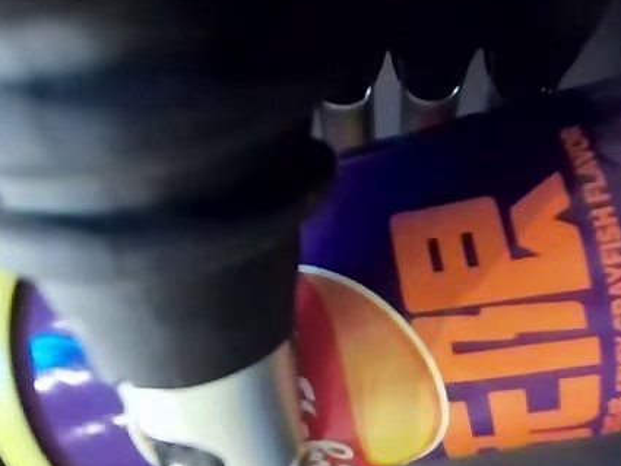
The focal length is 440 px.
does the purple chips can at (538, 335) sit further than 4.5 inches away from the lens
No
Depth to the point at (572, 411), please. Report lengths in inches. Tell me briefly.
3.0 inches.
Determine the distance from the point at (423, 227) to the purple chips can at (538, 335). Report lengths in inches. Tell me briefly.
About 1.1 inches.
